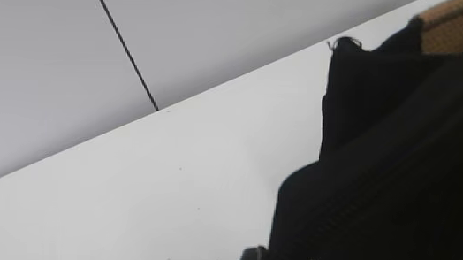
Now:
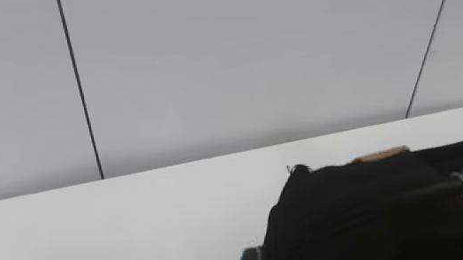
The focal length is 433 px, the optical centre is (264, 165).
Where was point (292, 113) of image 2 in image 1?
[335, 0]
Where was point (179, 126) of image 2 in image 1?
[219, 39]
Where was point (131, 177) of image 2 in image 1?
[183, 102]
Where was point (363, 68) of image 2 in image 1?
out of view
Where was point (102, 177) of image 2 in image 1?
[155, 109]
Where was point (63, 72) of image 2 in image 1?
[90, 5]
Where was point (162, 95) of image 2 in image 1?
[193, 9]
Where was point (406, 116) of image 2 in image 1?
out of view
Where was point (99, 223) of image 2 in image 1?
[163, 151]
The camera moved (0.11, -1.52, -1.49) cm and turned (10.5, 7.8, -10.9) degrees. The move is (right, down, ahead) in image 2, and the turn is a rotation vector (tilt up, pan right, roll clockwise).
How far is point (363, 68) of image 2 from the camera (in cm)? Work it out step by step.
Match in image 1: out of view, so can't triangulate
Depth by eye: about 50.8 cm
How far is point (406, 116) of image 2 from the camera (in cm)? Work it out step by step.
Match in image 1: out of view, so can't triangulate
Depth by eye: about 59.0 cm
